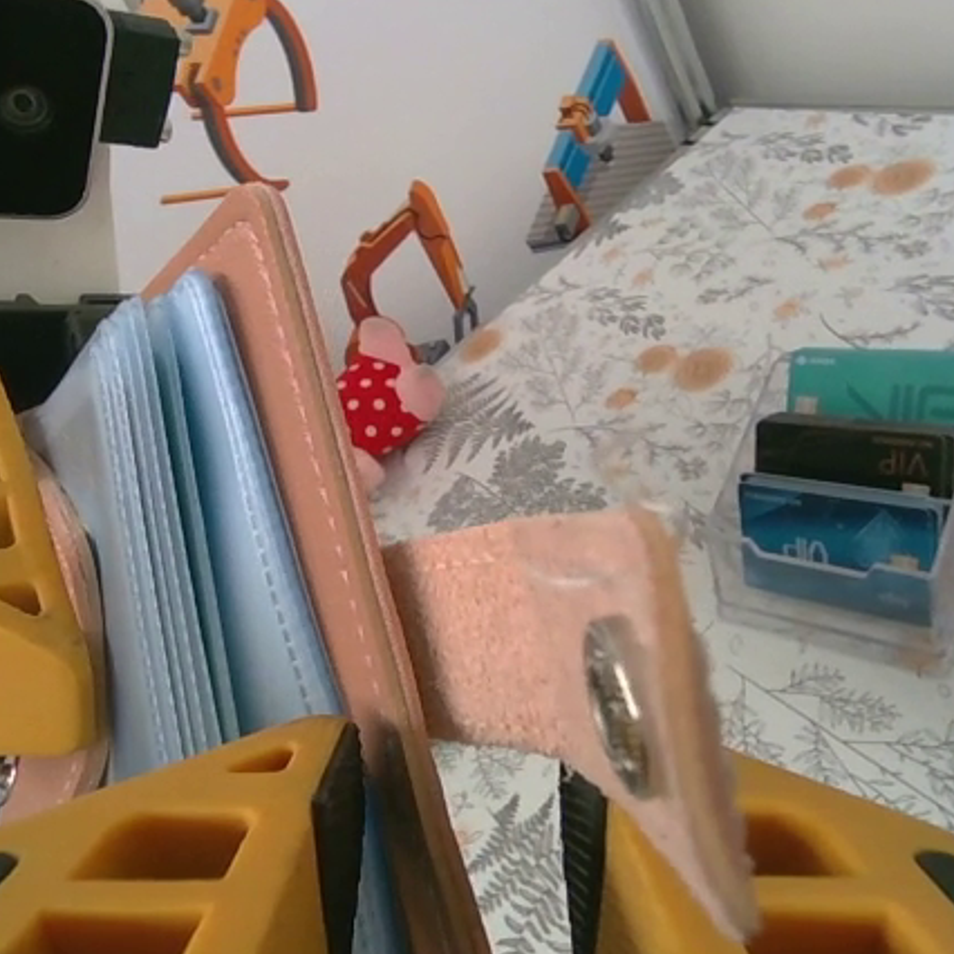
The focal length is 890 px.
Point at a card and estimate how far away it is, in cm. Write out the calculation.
Location: (845, 381)
Endpoints: (886, 420), (889, 351)
Size in pixels = sqrt((889 - 886)^2 + (420 - 351)^2) = 69 px
True size: about 3.2 cm
Depth = focal length * true size / size in pixels = 890 * 3.2 / 69 = 41.3 cm
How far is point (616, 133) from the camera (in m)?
0.858
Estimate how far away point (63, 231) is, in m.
0.167
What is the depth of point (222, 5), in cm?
65.7
